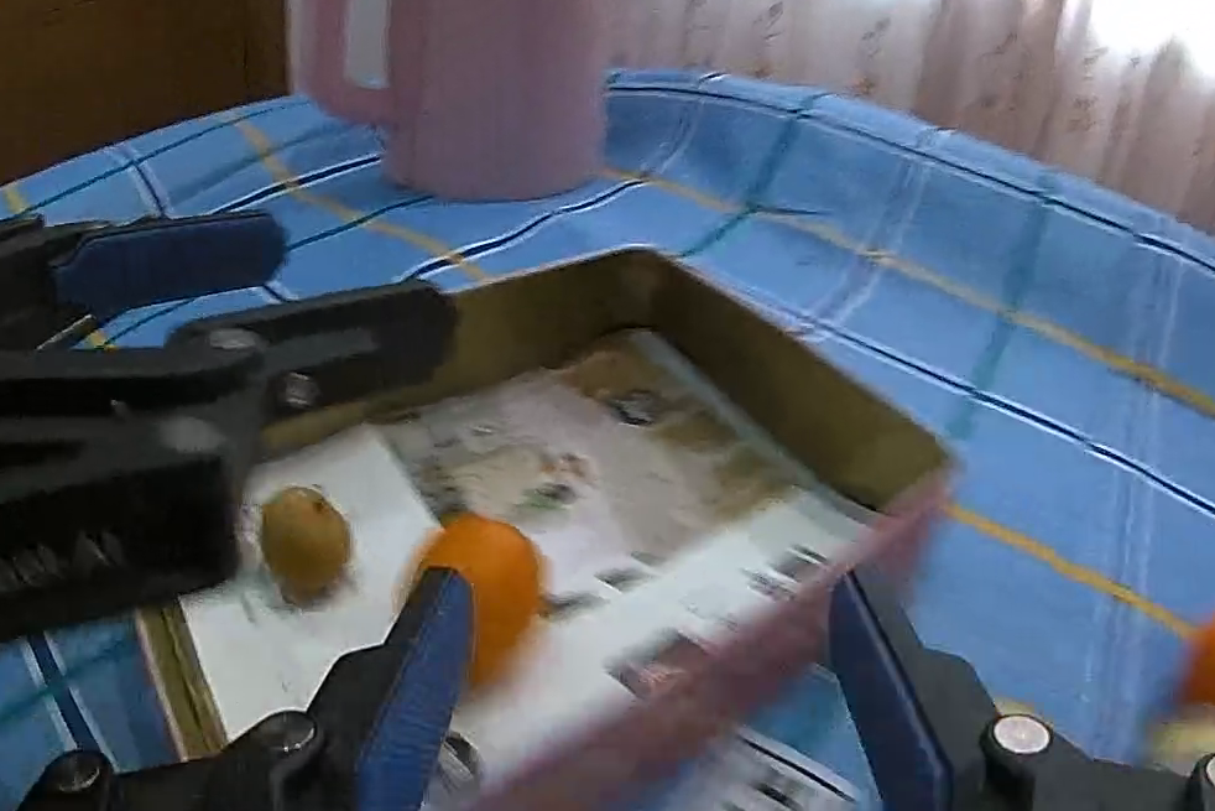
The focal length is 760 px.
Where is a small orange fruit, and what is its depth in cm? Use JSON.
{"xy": [498, 559], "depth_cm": 16.7}
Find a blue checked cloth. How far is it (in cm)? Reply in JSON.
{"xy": [1164, 435], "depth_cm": 28.4}
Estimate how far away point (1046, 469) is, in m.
0.262
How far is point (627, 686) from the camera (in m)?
0.177
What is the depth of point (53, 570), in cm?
6.1
